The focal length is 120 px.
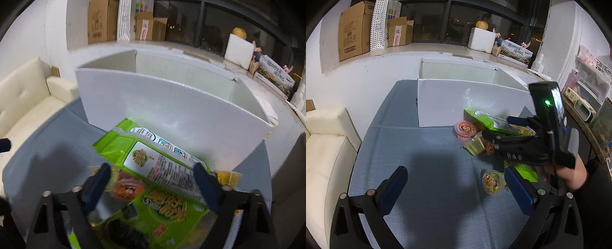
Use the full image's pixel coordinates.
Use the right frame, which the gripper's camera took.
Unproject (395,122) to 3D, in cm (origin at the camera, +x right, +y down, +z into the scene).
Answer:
(-15.3, -2.5, 26.3)

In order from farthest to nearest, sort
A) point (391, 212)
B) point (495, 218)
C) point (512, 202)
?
1. point (512, 202)
2. point (495, 218)
3. point (391, 212)

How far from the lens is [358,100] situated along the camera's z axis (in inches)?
17.73

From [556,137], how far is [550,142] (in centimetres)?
1.1

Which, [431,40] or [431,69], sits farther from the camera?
[431,40]

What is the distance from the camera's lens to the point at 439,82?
0.640ft

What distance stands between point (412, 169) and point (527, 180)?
18.3cm

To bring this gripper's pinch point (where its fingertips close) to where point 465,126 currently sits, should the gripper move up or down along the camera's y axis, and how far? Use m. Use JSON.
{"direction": "up", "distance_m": 0.048}

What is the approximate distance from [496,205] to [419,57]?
1.741ft

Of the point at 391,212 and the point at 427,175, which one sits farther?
the point at 427,175

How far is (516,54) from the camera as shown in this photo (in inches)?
25.66

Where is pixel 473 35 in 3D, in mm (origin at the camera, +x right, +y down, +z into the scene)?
(114, -675, 605)

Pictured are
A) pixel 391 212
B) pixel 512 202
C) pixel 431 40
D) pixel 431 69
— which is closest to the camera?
pixel 391 212

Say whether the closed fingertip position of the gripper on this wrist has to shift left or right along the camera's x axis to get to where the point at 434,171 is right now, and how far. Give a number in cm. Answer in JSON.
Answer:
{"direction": "left", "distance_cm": 4.0}

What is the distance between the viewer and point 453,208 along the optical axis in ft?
0.526

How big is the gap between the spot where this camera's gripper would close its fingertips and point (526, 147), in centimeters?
9.5

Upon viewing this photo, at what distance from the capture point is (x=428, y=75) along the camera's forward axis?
36.3 centimetres

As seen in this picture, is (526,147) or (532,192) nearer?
(532,192)

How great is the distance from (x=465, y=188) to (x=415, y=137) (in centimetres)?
14.9

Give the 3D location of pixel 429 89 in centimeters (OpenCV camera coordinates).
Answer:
(-5.0, -8.0, 20.0)

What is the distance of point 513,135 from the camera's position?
0.241m

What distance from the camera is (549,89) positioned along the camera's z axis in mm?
91

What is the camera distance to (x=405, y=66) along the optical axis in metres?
0.399

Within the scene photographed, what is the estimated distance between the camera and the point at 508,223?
14.7 cm

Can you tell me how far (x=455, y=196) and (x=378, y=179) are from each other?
141 mm

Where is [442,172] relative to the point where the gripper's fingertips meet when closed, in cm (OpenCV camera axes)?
(-2.6, 3.6, 7.2)

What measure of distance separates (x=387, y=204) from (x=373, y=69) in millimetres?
552
